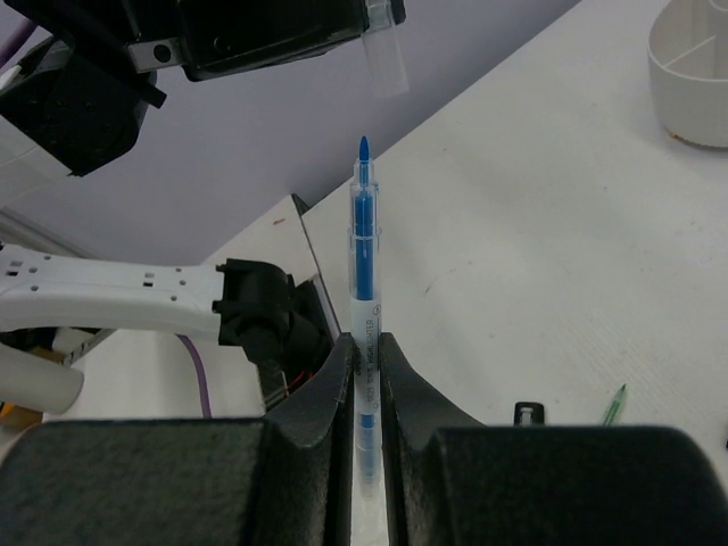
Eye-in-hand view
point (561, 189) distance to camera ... 47.5 cm
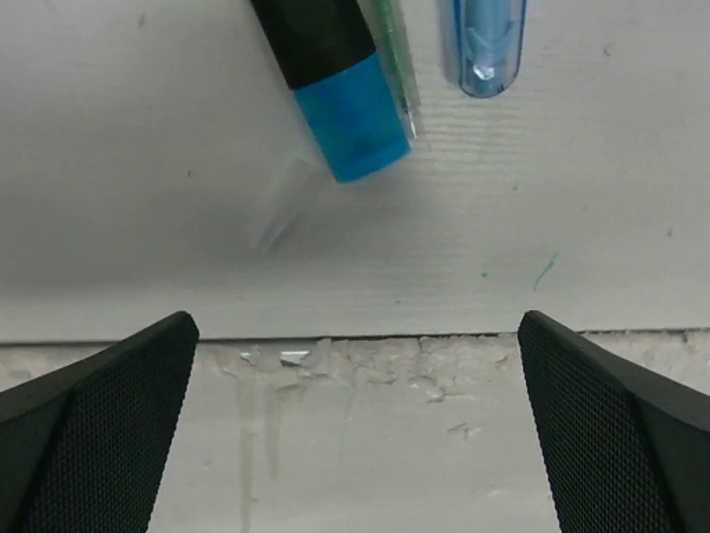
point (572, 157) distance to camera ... 19.4 cm
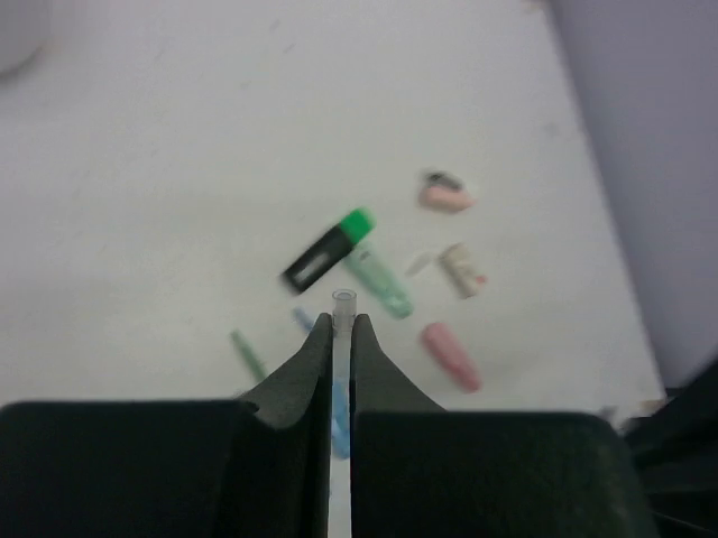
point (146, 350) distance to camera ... 31.5 cm
